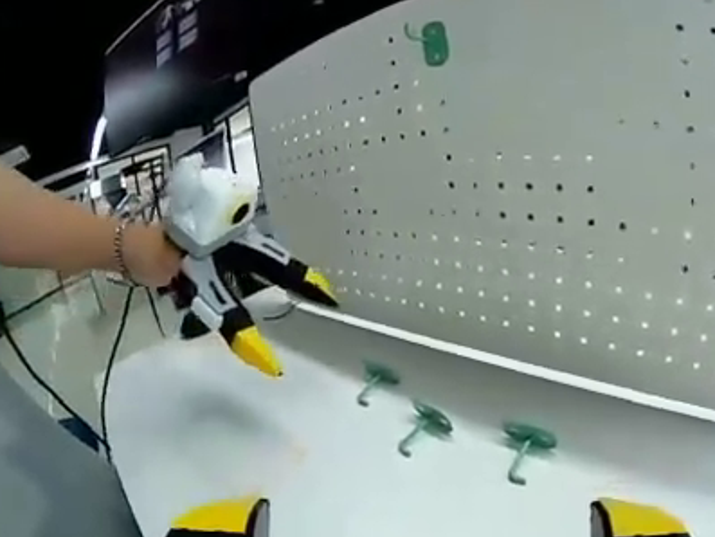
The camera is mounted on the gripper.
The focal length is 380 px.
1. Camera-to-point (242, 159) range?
roughly 552.0 cm
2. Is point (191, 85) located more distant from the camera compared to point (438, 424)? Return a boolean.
true
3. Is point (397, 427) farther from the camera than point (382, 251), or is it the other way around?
point (382, 251)
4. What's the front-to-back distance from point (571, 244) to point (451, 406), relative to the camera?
roughly 4.2 cm
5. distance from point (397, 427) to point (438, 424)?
roughly 3.7 cm
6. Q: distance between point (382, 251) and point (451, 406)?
roughly 19.1 cm
